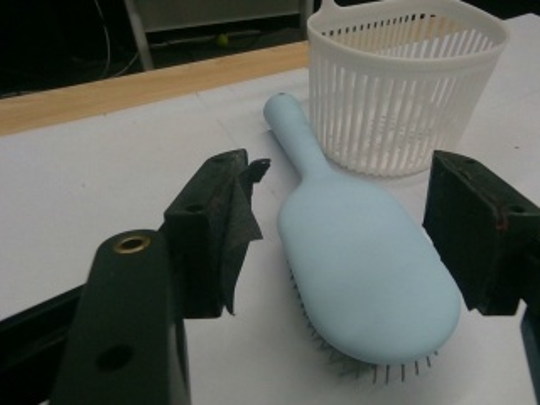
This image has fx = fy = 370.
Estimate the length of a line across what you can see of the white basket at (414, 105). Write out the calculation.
Real size ≈ 11.6 cm
Opposite edges: (311, 87), (483, 87)
Size in pixels = 483 - 311 = 172 px
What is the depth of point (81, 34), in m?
1.339
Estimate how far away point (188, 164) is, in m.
0.272
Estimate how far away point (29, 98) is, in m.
0.351
